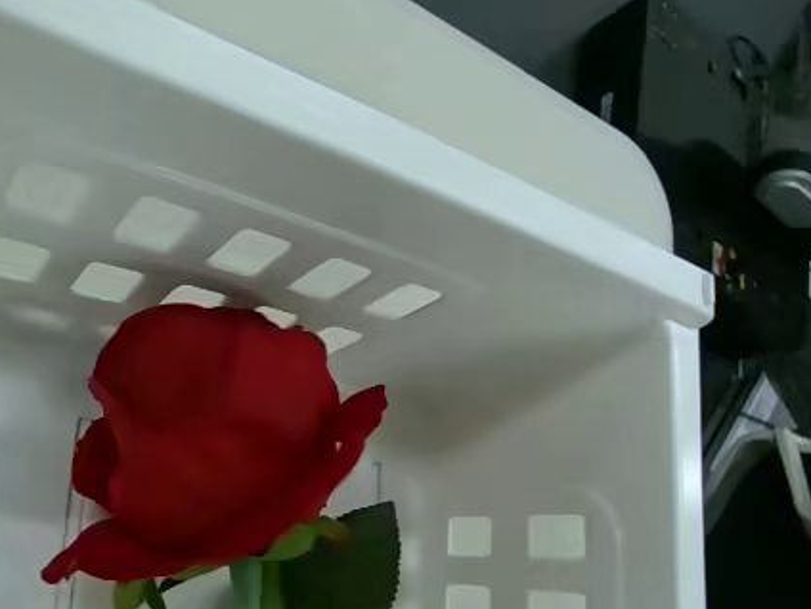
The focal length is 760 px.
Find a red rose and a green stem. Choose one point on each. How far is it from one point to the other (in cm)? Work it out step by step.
Red rose: at (194, 435), depth ≈ 18.3 cm
Green stem: at (245, 579), depth ≈ 19.3 cm
Difference across the image ≈ 3.9 cm
Depth difference = 19.3 − 18.3 = 1.0 cm
Total distance = √(difference across the image² + depth difference²) = √(3.9² + 1.0²) = 4.0 cm
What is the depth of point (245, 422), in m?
0.187
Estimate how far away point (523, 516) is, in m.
0.258
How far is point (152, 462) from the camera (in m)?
0.182
